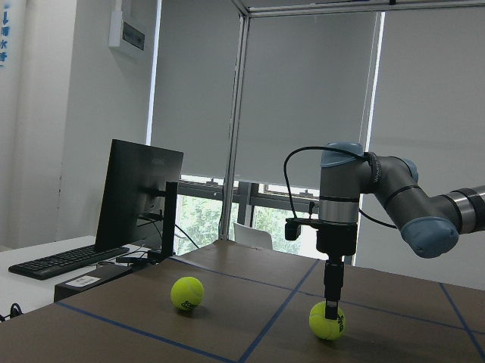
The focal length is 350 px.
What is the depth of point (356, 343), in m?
0.67
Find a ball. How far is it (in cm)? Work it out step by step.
Pixel: (187, 289)
Endpoints: (170, 293), (203, 293)
Size in the image = 203 - 170 = 33 px
Actual size ~ 6.7 cm
Distance from the camera = focal length * actual size / size in the image = 350 * 6.7 / 33 = 71.1 cm
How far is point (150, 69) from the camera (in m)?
2.88
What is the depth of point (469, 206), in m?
0.63
